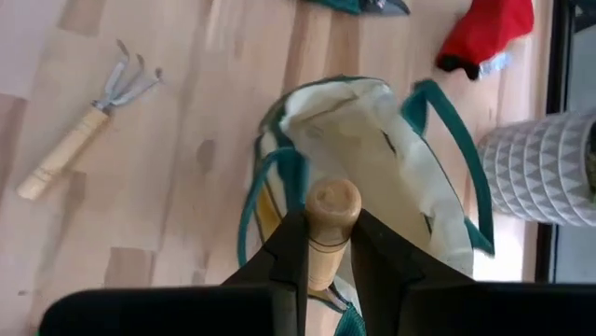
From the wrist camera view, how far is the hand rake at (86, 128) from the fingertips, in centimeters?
26 centimetres.
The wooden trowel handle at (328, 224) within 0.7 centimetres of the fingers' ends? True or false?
False.
